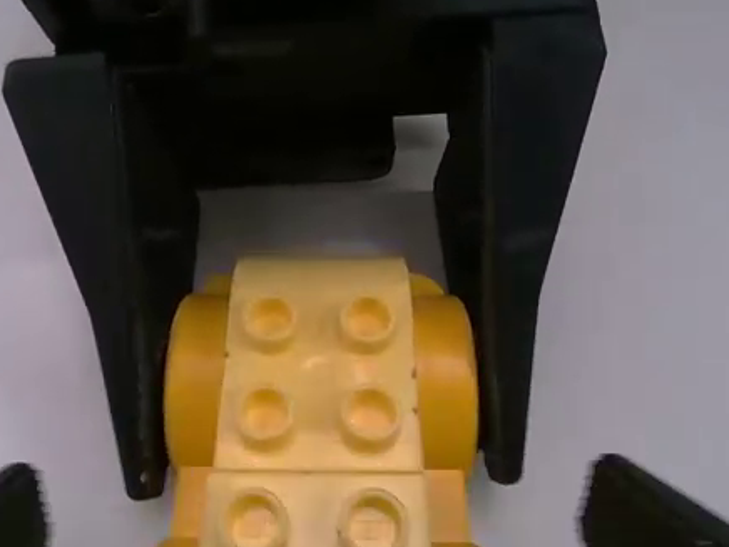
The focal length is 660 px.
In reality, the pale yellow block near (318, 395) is 3 centimeters wide.
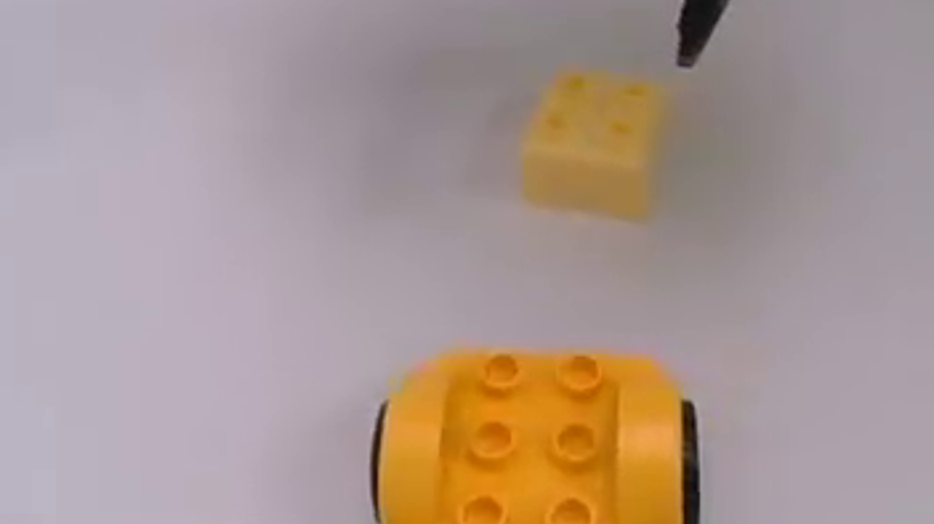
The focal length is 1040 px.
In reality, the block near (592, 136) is 3 centimeters wide.
